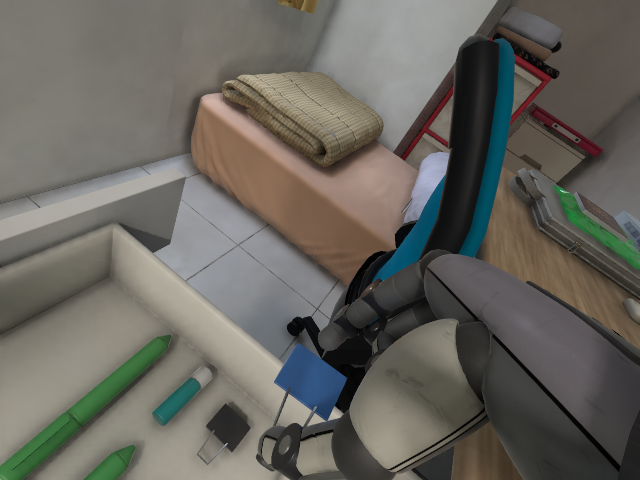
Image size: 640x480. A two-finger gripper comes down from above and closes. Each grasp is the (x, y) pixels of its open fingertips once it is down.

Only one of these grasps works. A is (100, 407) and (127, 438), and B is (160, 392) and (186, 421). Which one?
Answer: B

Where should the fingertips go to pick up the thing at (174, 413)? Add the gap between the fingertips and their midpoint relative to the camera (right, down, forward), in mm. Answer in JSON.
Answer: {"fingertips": [[166, 380], [199, 413]], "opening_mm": 36, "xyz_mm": [-108, 124, 252]}

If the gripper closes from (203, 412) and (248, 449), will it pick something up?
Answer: Yes

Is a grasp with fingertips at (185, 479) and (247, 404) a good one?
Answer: No

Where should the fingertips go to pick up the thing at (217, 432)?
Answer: [[195, 415], [243, 462]]

